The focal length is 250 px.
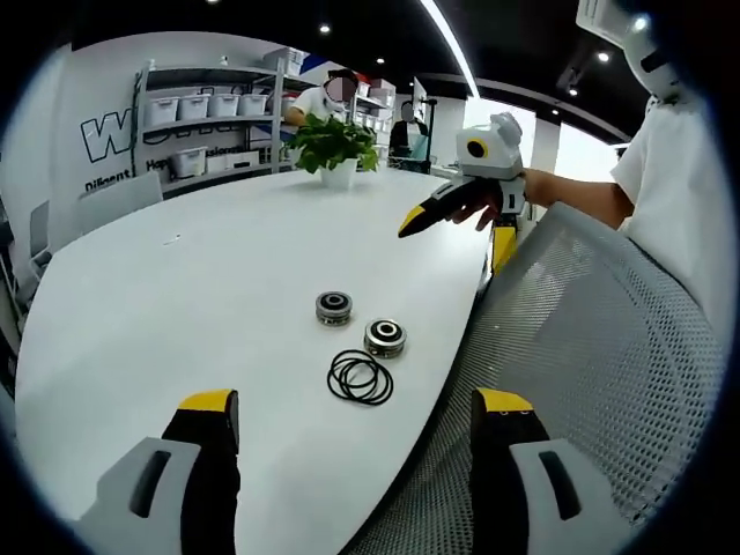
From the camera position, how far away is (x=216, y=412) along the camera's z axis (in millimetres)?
77

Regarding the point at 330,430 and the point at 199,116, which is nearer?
the point at 330,430

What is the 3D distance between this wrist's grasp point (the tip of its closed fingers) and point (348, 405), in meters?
0.084

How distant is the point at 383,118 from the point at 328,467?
5145mm

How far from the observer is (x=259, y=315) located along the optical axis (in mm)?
266

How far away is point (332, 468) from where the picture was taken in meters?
0.136

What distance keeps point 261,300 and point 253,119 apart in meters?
2.406

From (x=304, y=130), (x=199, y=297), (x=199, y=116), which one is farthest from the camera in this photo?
(x=199, y=116)

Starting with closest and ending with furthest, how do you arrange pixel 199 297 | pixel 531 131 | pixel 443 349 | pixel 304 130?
pixel 443 349
pixel 199 297
pixel 304 130
pixel 531 131

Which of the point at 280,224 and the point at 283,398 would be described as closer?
the point at 283,398

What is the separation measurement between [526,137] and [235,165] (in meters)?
5.596

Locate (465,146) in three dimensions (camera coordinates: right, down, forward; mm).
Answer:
(117, -161, 239)

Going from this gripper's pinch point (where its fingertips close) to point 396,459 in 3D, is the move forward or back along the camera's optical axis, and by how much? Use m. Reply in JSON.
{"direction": "forward", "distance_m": 0.031}

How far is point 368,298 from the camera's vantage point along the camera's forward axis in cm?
31.6

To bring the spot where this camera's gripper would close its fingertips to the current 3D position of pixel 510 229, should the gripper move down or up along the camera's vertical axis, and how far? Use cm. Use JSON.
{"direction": "up", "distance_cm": 11.7}

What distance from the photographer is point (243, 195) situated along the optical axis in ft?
2.495

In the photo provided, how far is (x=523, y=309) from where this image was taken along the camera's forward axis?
23.3 cm

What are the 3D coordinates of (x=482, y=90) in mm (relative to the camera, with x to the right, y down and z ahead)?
(2545, -4171, 3638)

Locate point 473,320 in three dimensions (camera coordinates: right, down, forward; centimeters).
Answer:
(15.7, 5.6, 32.9)

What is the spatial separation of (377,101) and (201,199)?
409.5cm

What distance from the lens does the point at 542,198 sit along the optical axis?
272mm

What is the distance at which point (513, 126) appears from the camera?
0.198m

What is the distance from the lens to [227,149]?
2.203m

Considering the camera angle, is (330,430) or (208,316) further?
(208,316)

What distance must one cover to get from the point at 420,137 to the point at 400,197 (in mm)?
1496

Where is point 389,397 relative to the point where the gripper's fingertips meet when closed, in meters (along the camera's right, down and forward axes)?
(0.017, 0.041, 0.079)

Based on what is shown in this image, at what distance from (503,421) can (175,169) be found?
2658mm
